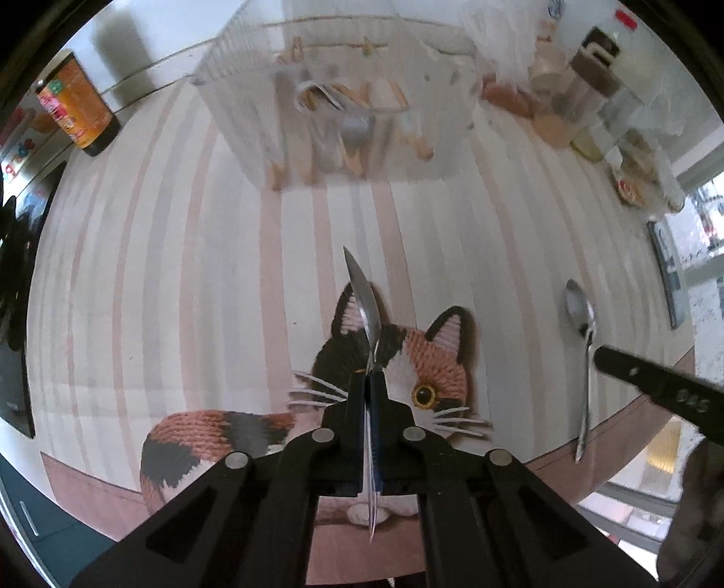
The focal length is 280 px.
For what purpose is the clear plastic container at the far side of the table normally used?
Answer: Holding or storing items
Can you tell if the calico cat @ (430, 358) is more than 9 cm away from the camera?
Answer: Yep
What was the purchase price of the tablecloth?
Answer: The photo cannot show this.
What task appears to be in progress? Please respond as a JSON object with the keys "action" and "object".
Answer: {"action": "picking up or moving with a gripper", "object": "metal utensil"}
